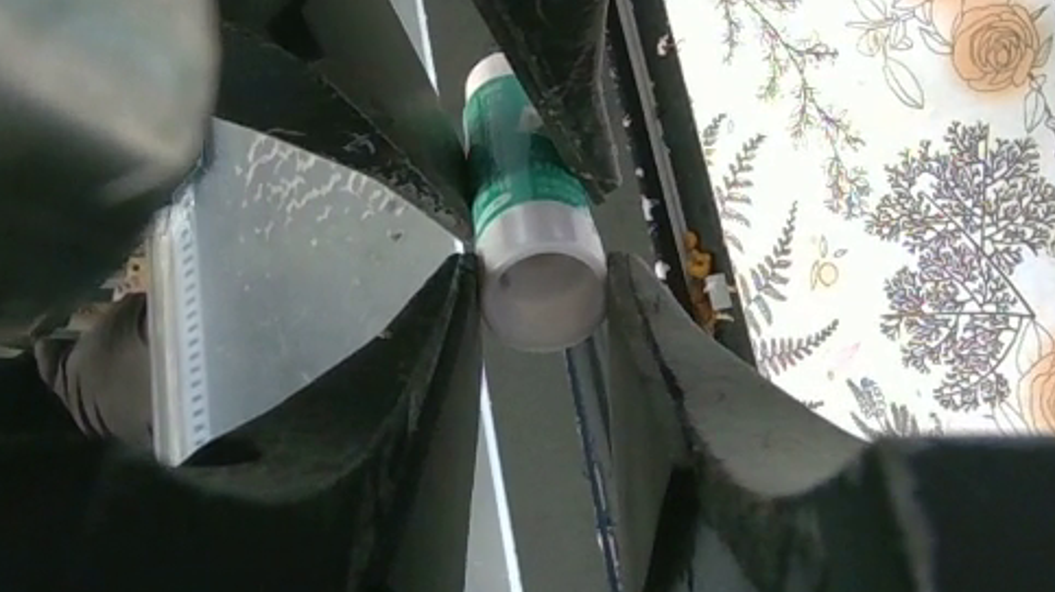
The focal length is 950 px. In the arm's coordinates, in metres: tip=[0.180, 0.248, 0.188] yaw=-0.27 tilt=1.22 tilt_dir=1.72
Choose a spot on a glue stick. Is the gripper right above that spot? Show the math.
Glue stick: pixel (531, 219)
Where the gripper would land: (1035, 286)
Offset right in the image ~ 0.005 m (measured in the arm's xy plane; from this camera angle, the point appears left of the landing spot)
Offset up in the image ~ 0.009 m
Image right, in the arm's axes = (cos(yaw), sin(yaw)) = (cos(-0.27), sin(-0.27)) = (0.964, -0.267)
Image up, in the arm's axes = (-sin(yaw), cos(yaw)) = (0.267, 0.964)
Move = offset right * image right + offset up * image up = 0.005 * (0.964, -0.267) + 0.009 * (0.267, 0.964) = (0.007, 0.007) m
Goal = tip + move = (0.180, 0.248) + (0.007, 0.007) = (0.187, 0.255) m
Distance to move = sqrt(0.007**2 + 0.007**2) = 0.010 m
Lined up (within 0.02 m)? 0.010 < 0.02, so yes
